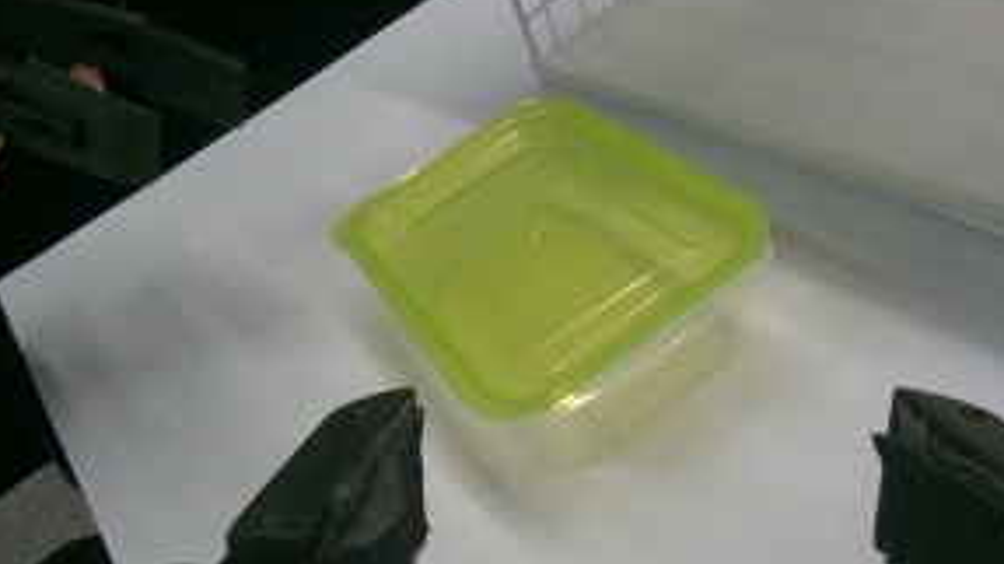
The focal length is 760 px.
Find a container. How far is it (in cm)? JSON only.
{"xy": [554, 250], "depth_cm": 33.0}
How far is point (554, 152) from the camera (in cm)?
32.5
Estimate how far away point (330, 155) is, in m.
0.446
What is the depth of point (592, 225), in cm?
33.1
